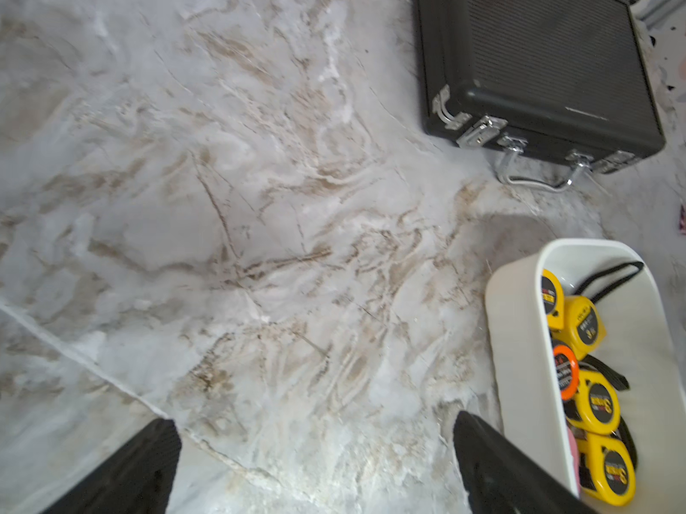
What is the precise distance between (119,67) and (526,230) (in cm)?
42.9

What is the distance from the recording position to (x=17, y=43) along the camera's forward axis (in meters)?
0.196

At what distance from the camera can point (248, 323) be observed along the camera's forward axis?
0.711ft

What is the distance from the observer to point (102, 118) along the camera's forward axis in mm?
207

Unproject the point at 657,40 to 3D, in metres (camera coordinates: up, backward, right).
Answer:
(0.387, -0.630, 0.597)

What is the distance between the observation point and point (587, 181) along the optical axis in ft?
1.387

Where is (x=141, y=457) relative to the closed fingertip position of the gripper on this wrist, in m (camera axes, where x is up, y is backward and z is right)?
(0.005, 0.024, -0.043)

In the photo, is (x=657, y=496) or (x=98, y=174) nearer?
(x=98, y=174)

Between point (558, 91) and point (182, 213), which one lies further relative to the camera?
point (558, 91)

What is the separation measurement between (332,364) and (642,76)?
49.2cm

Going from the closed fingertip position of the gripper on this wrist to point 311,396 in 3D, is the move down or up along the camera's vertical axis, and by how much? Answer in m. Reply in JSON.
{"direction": "down", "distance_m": 0.049}

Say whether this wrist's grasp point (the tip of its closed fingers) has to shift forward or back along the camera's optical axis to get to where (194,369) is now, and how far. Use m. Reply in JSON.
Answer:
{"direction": "forward", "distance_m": 0.103}

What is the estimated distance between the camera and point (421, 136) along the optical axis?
0.326m

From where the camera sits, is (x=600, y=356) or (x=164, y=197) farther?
(x=600, y=356)

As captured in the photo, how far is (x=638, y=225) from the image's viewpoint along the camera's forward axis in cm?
44.4

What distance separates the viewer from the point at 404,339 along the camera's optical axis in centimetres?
26.4

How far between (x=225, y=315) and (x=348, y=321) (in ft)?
0.332

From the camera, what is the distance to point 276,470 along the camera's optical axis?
20.2 centimetres

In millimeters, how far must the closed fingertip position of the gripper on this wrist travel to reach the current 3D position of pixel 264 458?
146

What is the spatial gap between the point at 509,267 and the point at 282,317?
8.64 inches

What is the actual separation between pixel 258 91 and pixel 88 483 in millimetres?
280

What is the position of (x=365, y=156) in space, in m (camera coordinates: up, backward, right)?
(0.093, -0.293, 0.021)

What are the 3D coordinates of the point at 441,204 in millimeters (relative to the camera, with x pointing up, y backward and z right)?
(51, -317, 102)

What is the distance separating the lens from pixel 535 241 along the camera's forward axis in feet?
1.180

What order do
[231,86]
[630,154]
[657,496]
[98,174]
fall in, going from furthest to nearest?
[630,154]
[657,496]
[231,86]
[98,174]

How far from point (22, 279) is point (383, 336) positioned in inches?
10.43

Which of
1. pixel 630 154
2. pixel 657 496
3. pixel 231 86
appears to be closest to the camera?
pixel 231 86
